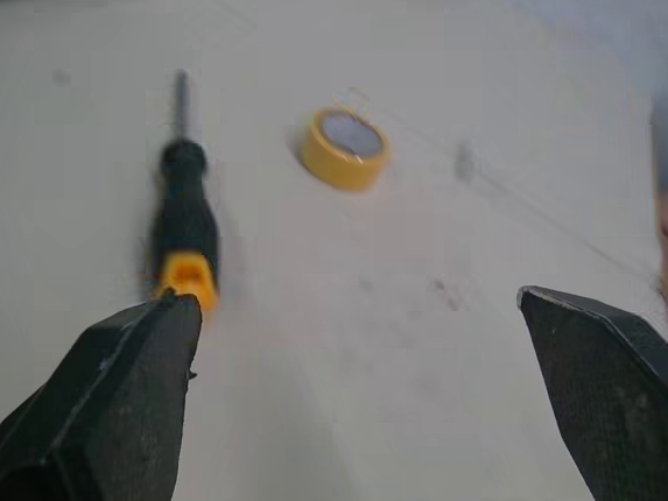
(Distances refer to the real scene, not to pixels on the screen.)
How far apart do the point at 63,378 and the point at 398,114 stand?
0.281m

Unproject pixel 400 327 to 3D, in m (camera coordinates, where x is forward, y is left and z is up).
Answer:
(0.194, -0.028, -0.033)

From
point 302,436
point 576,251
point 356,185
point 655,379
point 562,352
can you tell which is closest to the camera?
point 655,379

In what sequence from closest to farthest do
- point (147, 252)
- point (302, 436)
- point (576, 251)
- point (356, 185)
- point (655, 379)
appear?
point (655, 379)
point (302, 436)
point (147, 252)
point (356, 185)
point (576, 251)

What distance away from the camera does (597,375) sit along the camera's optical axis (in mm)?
72

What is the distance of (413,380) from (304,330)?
1.85 inches

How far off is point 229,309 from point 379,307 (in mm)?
65

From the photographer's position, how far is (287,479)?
13.4 centimetres

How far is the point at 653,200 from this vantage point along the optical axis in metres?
0.374

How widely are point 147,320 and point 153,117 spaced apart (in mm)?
171

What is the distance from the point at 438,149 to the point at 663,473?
25.9 cm

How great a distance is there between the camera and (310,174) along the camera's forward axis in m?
0.237

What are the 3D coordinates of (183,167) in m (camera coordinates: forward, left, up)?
(0.187, 0.062, 0.034)

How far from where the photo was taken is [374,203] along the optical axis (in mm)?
241

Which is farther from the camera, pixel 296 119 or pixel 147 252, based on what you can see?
pixel 296 119

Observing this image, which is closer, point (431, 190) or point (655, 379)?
point (655, 379)

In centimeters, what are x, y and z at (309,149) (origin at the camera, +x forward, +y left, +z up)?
(23.5, 1.3, 5.2)

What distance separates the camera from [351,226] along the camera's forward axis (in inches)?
8.80

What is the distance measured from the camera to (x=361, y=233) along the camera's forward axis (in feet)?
0.733

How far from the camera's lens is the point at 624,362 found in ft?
0.215

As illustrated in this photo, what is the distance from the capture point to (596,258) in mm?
287

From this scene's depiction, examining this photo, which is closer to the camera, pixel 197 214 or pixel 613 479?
pixel 613 479

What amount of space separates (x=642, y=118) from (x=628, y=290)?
0.317 m
